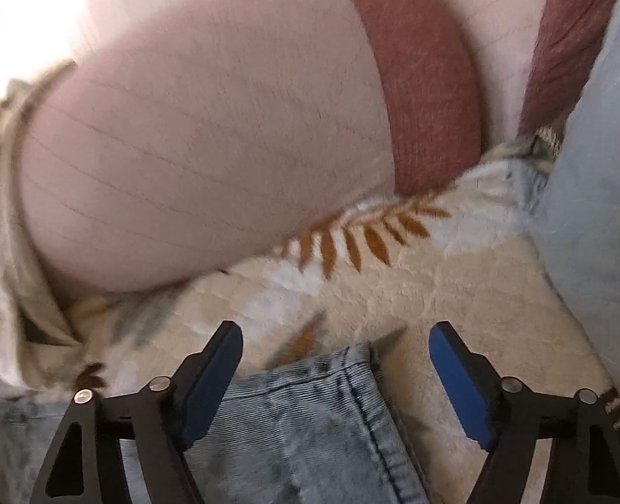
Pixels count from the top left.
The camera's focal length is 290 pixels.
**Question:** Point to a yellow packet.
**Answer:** I can't find the yellow packet in this picture.

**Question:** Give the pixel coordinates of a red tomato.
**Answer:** I can't spot any red tomato.

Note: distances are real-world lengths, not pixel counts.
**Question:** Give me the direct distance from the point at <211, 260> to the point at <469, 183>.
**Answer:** My estimate is 0.220 meters.

